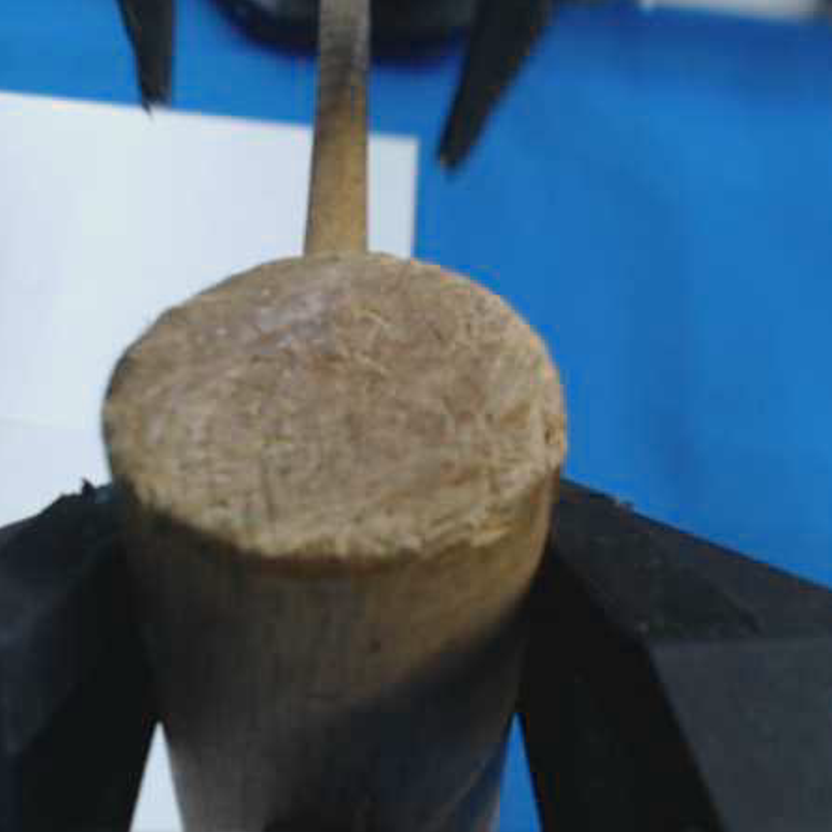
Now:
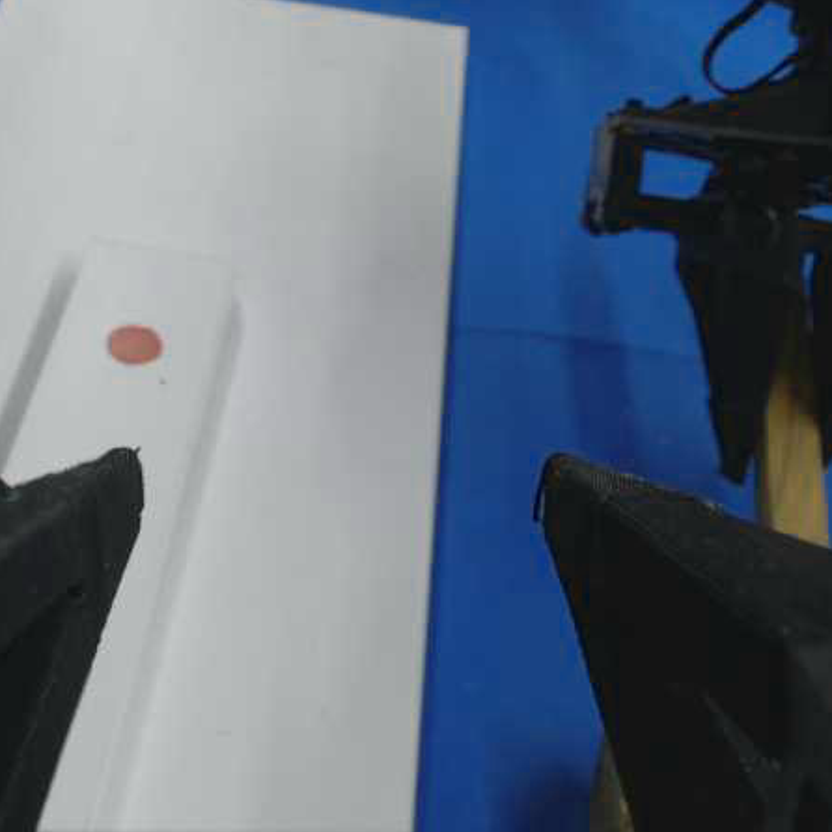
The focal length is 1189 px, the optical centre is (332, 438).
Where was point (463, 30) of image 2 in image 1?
[414, 150]
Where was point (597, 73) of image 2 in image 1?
[556, 195]
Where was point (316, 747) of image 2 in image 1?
out of view
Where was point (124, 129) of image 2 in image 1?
[34, 276]
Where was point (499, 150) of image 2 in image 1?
hidden
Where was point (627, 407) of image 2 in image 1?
hidden
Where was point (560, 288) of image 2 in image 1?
hidden
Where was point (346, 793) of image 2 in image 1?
out of view
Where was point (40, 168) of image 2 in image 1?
out of view
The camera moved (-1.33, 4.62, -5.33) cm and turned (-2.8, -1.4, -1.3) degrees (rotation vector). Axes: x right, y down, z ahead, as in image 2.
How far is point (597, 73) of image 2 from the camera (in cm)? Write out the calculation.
Match in image 1: (556, 195)
Lens distortion: small
Corrected for the turn = (556, 195) rotated by (2.8, 1.4, 1.3) degrees = (595, 138)
Disparity in y = 138 - 73 = 65 px
Pixels from centre = 138 - 438 = -300 px
Depth = (focal length * move down - pixels from centre * move ahead) / disparity = (1189 * 4.62 - (-300) * (-5.33)) / 65 = (5493.18 - 1599) / 65 = 3894.18 / 65 = 59.9 cm
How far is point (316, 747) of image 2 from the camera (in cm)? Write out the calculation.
Match in image 1: out of view, so can't triangulate
Depth by eye ~ 35.3 cm
